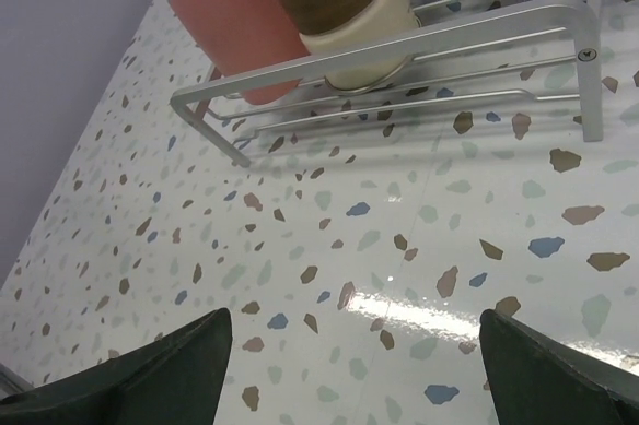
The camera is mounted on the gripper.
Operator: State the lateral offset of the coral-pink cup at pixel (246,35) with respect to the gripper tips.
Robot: left 3.0 in
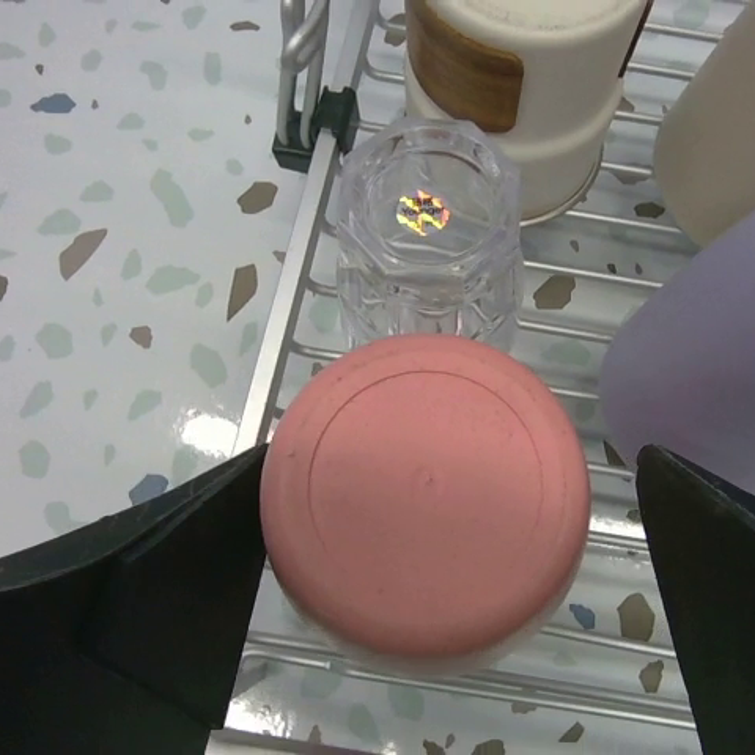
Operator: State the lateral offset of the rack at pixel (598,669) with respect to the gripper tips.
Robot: right 2.1 in
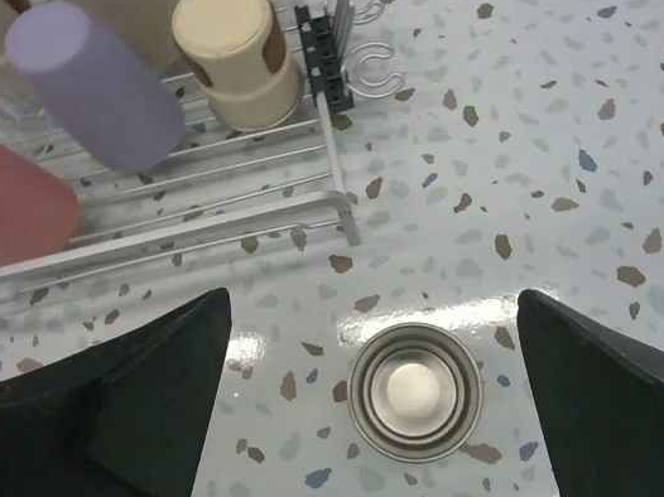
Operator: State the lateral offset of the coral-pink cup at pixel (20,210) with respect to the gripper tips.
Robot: left 9.1 in
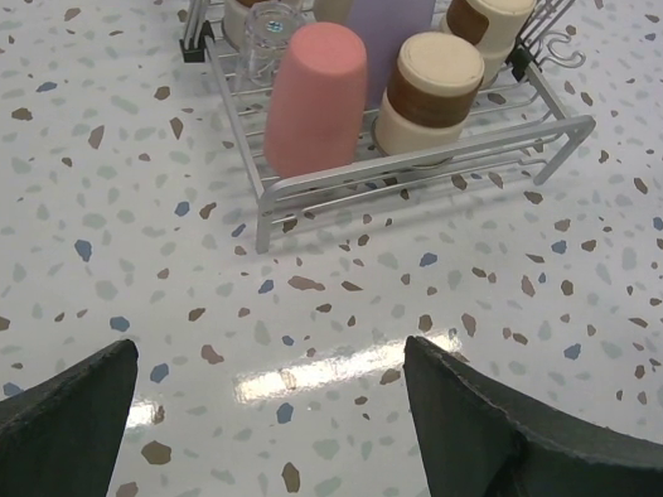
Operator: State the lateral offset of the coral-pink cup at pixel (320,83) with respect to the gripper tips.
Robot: right 0.9 in
